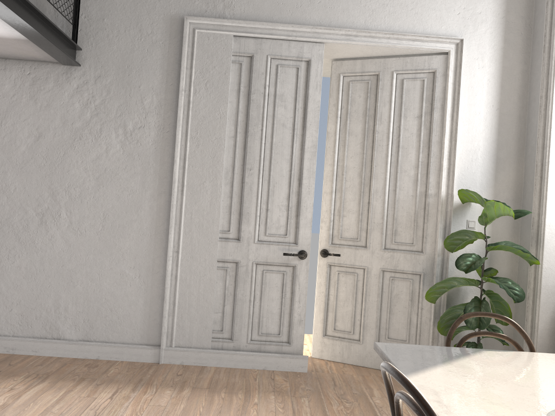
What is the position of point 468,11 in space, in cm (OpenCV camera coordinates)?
(165, -173, 415)

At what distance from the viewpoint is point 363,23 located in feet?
13.5

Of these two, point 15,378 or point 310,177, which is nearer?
point 15,378

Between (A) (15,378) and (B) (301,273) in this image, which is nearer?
(A) (15,378)

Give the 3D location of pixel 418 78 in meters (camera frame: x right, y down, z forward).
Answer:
(1.24, -1.19, 4.25)

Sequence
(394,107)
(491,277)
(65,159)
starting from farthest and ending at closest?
(394,107) → (65,159) → (491,277)

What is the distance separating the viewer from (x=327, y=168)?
4.52m

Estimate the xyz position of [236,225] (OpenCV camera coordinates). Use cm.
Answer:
(-36, 12, 412)

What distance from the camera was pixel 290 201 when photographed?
13.6ft

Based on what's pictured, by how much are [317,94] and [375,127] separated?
0.64 metres

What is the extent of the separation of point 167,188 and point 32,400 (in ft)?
6.02

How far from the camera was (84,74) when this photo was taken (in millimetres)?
4066

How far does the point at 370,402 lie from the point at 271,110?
2.46 m

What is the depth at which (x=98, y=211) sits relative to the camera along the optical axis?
160 inches

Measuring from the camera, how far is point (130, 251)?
4.06 metres

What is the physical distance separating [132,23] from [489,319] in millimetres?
3706

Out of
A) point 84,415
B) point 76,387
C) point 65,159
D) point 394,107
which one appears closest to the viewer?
point 84,415

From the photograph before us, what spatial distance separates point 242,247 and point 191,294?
59 centimetres

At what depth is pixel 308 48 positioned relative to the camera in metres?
4.13

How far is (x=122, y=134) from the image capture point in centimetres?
407

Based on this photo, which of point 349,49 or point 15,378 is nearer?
point 15,378

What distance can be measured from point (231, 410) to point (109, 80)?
2.82 metres

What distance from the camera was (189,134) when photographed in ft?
13.4
